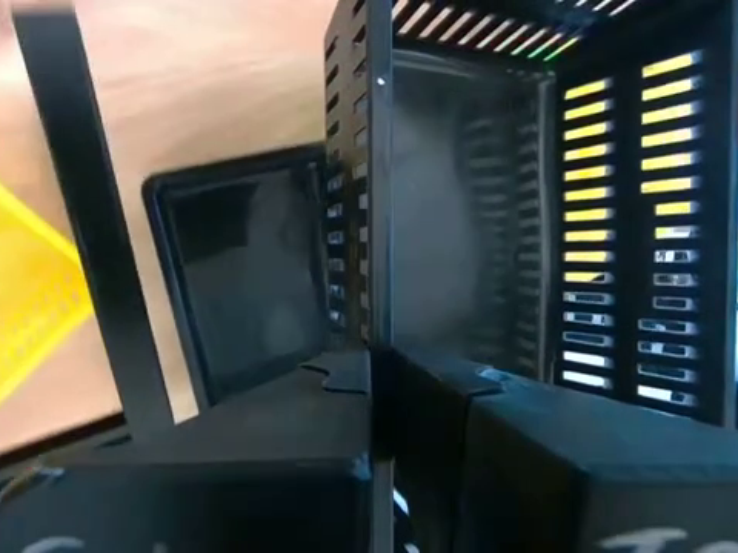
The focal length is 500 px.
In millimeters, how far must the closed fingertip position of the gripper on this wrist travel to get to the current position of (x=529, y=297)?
137

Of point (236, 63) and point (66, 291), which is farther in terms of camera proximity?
point (236, 63)

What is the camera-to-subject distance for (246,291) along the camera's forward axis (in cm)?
27.9

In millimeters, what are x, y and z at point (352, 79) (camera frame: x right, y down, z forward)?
(-4, -51, 128)

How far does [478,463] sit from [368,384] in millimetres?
24

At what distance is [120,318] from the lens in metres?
0.220

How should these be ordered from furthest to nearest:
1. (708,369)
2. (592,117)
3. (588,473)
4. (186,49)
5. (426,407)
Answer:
(186,49)
(592,117)
(708,369)
(426,407)
(588,473)

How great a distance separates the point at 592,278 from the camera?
22.0 cm

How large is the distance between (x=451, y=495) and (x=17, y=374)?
0.239 m

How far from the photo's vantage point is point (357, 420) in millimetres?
58

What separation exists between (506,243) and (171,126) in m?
0.188

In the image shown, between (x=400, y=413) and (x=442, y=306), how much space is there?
131 millimetres

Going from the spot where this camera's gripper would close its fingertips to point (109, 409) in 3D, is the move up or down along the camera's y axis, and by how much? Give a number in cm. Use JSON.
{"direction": "down", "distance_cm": 6.3}

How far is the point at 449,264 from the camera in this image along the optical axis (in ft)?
0.692

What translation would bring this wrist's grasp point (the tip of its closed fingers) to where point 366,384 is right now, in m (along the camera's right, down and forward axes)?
(-0.001, -0.004, -0.034)

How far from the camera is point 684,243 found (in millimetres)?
192

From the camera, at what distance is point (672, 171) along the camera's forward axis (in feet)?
0.643

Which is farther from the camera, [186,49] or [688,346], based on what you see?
[186,49]

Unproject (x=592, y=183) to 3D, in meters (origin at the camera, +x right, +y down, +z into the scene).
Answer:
(0.094, -0.040, 0.220)

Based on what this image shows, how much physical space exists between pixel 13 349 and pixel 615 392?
10.92 inches

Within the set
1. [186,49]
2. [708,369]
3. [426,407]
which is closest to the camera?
[426,407]

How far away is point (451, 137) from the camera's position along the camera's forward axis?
20.9cm

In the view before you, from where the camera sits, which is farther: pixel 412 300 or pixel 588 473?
pixel 412 300

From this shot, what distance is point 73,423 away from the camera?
0.284 metres

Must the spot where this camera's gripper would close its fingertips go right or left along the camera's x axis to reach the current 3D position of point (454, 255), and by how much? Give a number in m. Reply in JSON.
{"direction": "right", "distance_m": 0.035}

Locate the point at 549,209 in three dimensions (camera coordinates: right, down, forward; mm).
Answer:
(80, -30, 230)

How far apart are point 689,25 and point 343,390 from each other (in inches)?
7.83
